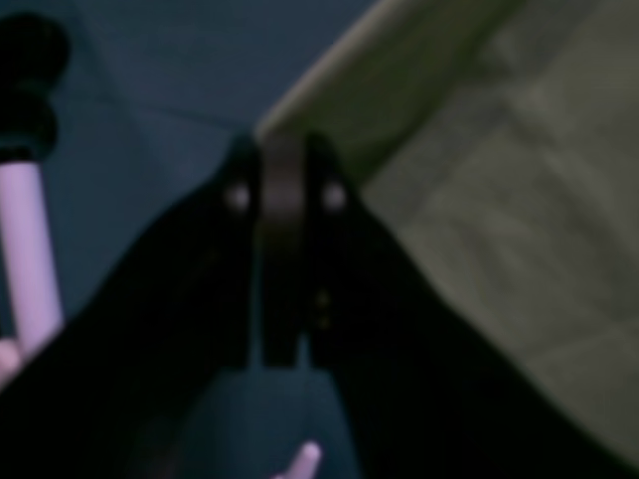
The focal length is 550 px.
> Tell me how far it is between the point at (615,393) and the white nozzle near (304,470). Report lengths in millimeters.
82 millimeters
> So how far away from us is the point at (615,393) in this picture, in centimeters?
13.5 centimeters
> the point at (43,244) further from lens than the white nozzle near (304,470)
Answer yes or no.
yes
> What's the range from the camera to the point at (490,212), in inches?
5.6 inches
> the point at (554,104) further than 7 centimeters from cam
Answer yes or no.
yes
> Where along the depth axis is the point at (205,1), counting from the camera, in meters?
0.168 meters
